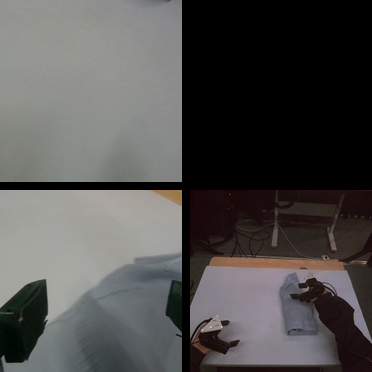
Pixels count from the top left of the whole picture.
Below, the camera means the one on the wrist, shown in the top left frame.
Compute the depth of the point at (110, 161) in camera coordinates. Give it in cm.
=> 14.6 centimeters
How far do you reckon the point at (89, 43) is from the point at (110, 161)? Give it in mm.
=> 98 millimeters
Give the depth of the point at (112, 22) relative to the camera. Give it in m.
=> 0.227 meters
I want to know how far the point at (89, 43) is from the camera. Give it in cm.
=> 20.4 centimeters
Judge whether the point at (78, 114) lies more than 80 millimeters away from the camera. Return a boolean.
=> true
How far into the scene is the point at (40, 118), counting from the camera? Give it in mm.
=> 153 millimeters
